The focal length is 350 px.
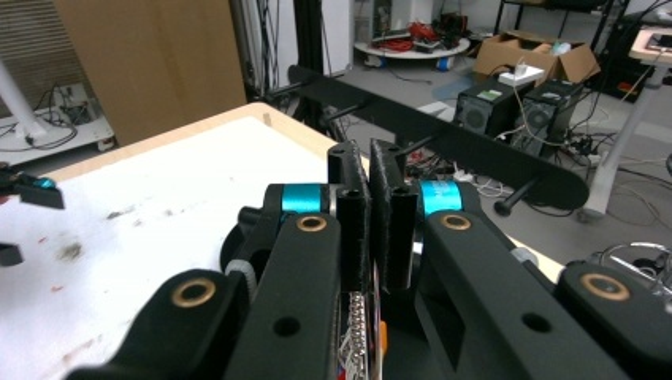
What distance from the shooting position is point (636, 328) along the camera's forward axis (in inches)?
1.99

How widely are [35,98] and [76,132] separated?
583 millimetres

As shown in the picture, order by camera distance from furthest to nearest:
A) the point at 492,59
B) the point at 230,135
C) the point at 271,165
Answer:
the point at 492,59 > the point at 230,135 > the point at 271,165

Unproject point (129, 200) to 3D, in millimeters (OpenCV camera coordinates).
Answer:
(-285, 15, 473)

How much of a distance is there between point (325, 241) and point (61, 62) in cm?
266.3

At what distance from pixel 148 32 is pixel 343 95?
1705 mm

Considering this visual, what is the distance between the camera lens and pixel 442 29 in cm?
287.0

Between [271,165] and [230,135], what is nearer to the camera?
[271,165]

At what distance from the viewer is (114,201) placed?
1.548ft

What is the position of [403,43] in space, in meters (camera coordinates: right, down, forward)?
(0.529, -1.147, 2.696)

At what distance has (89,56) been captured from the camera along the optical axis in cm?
150.2

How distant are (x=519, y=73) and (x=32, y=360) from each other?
5.732 feet

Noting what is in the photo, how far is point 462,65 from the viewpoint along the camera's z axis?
2.76m

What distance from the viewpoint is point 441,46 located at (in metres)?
2.70

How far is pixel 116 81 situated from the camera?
1604 mm

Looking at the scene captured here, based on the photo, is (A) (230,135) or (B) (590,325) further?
(A) (230,135)

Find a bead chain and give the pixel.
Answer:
(358, 315)

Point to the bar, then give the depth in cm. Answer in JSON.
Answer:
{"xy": [442, 138], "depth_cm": 22.2}

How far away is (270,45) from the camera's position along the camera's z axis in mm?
1217
